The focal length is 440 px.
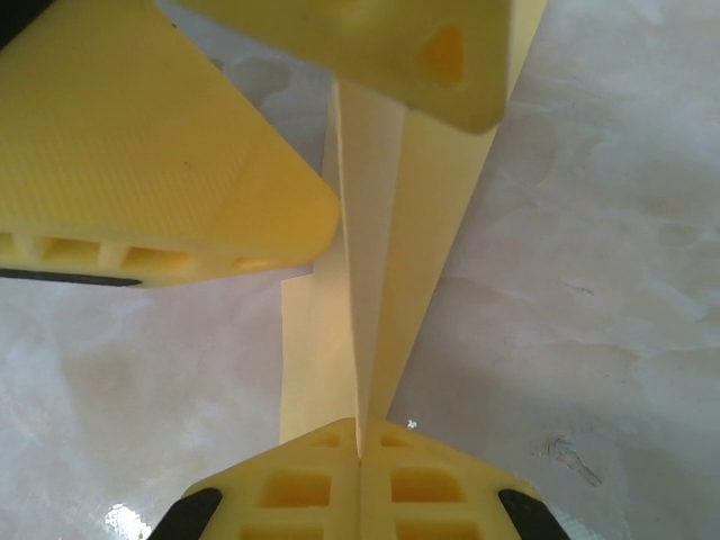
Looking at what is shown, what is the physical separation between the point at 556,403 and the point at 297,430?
6.7cm

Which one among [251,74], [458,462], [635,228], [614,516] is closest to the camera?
[458,462]

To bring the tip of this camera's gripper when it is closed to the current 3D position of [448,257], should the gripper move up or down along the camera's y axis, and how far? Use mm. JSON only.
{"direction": "up", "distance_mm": 40}

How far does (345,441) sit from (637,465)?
0.074 metres

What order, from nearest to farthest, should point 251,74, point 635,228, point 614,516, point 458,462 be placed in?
point 458,462 < point 614,516 < point 635,228 < point 251,74

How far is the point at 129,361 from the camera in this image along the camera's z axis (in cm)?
13.1

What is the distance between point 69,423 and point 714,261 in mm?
186

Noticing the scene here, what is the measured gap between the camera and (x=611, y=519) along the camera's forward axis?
101mm

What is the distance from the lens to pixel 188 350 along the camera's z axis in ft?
0.426

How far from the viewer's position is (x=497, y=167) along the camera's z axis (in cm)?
13.7

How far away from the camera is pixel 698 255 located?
119mm

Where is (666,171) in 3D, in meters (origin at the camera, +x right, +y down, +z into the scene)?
(0.090, -0.030, 0.129)

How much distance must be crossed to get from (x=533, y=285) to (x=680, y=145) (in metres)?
0.064

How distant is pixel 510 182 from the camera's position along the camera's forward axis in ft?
0.442

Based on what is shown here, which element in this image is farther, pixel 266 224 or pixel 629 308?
pixel 629 308

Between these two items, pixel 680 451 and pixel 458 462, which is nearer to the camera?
pixel 458 462

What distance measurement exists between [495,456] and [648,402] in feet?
0.131

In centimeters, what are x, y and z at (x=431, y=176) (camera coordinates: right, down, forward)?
(2.1, -2.9, 13.2)

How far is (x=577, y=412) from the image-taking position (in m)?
0.109

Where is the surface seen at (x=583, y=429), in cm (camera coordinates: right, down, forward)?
(5.5, 3.8, 10.8)

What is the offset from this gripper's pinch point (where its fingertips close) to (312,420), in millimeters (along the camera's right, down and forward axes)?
(-13, 3, 24)

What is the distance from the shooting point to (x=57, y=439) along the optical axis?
0.412 ft

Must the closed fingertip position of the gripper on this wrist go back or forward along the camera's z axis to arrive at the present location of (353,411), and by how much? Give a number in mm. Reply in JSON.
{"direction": "forward", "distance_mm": 23}

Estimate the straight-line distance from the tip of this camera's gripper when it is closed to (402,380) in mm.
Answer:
28

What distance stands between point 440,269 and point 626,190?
0.060 m

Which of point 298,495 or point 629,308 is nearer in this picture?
point 298,495

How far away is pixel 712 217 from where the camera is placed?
122 millimetres
